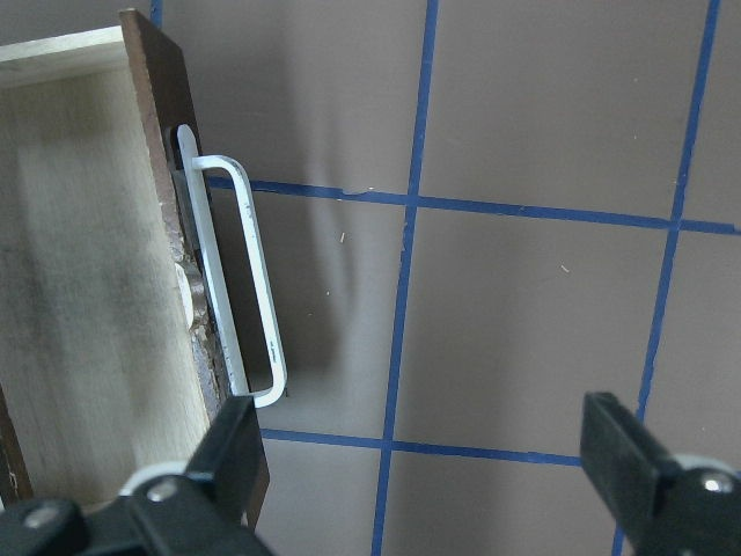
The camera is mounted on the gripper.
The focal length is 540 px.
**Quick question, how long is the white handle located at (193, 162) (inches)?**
6.5 inches.

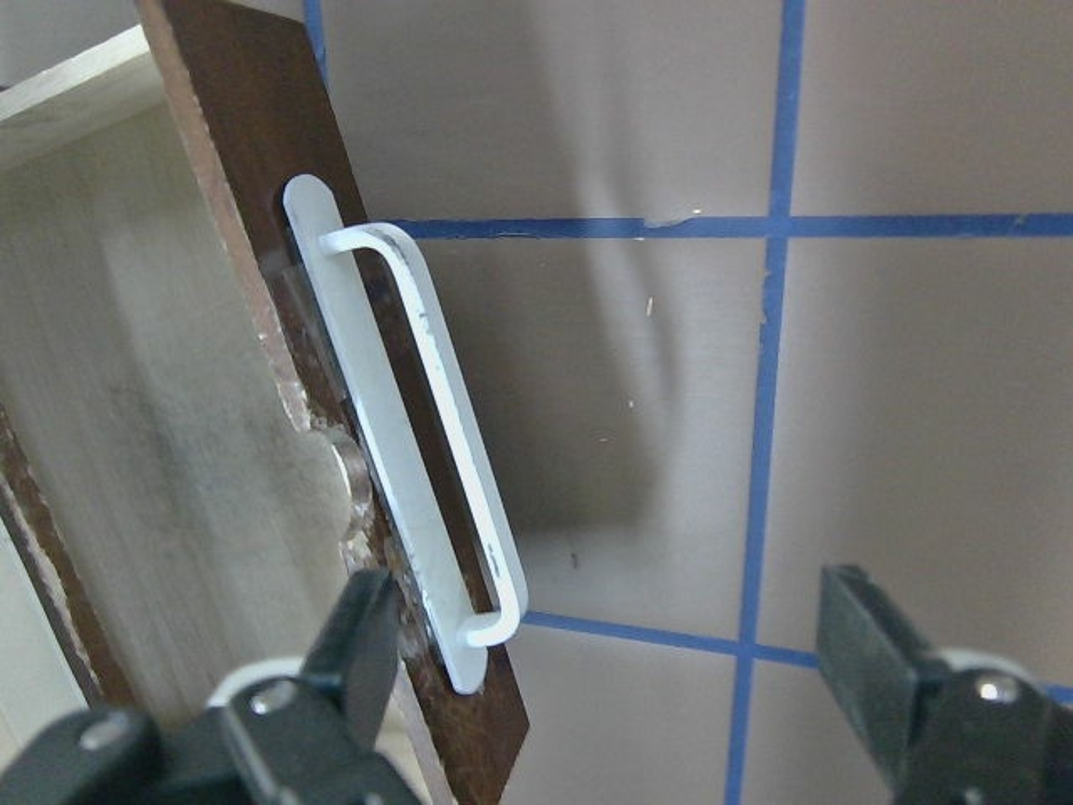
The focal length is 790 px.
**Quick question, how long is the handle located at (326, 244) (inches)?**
6.4 inches.

